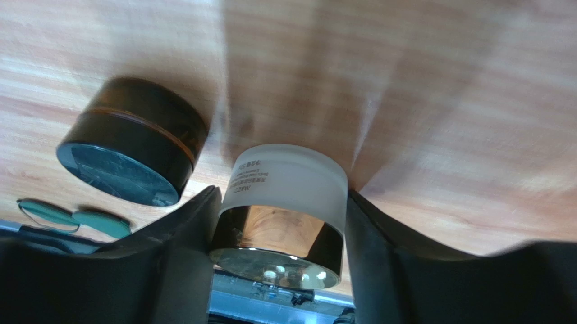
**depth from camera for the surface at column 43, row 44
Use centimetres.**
around 10.2cm

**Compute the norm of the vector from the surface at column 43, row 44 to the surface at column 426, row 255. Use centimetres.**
around 13.8cm

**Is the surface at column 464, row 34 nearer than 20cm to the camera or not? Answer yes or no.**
yes

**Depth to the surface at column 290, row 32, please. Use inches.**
around 3.2in

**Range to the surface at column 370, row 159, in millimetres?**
around 123mm

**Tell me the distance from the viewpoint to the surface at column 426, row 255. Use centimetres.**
around 6.5cm

